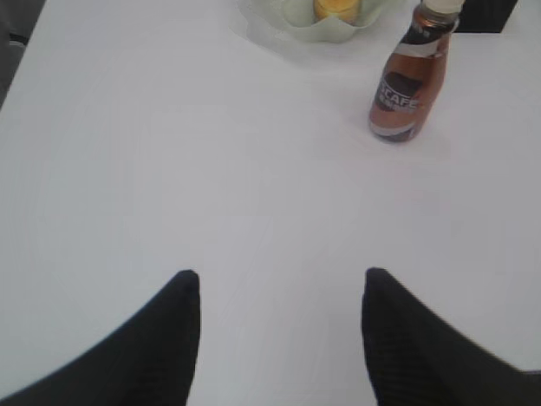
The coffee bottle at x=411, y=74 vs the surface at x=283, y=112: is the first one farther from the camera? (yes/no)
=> no
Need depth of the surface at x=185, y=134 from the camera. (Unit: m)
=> 0.438 meters
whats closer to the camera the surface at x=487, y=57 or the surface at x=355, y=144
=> the surface at x=355, y=144
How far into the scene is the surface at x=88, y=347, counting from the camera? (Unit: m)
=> 0.331 meters
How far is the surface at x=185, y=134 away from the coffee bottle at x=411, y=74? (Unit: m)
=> 0.225 meters
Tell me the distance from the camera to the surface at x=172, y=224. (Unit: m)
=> 0.383 meters
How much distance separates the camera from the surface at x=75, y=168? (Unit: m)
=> 0.414 meters
